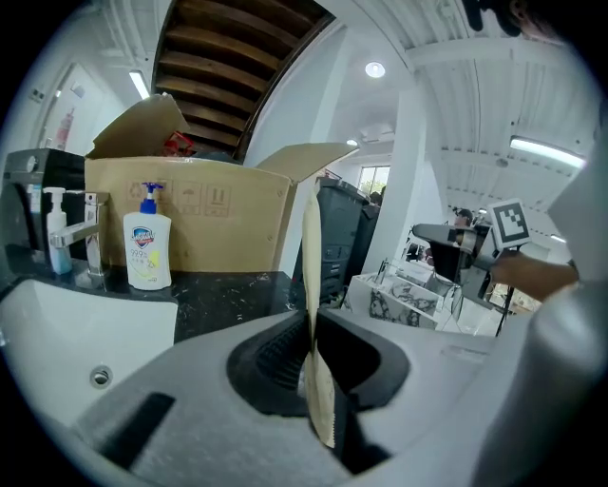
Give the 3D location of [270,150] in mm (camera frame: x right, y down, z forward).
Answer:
(-298, -725, 1017)

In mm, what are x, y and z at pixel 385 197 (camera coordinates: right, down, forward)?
(674, -382, 1130)

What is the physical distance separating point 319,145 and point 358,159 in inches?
242.25

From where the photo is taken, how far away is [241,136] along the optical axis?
1497 millimetres

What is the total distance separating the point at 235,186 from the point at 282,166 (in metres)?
0.286

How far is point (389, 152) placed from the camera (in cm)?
449.3

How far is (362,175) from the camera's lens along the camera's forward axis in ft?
19.173

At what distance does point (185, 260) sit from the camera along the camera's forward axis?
11.08 inches

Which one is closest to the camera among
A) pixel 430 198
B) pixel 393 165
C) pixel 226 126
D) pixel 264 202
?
pixel 264 202

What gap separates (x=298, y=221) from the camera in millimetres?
696

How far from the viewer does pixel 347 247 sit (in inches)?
44.11

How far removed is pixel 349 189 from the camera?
2.961ft

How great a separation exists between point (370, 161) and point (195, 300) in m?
6.818

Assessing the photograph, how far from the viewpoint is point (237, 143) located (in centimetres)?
158.9

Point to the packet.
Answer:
(311, 267)

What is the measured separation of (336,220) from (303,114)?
70.1 centimetres

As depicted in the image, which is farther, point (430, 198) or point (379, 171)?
point (379, 171)

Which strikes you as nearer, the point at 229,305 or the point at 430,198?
the point at 229,305
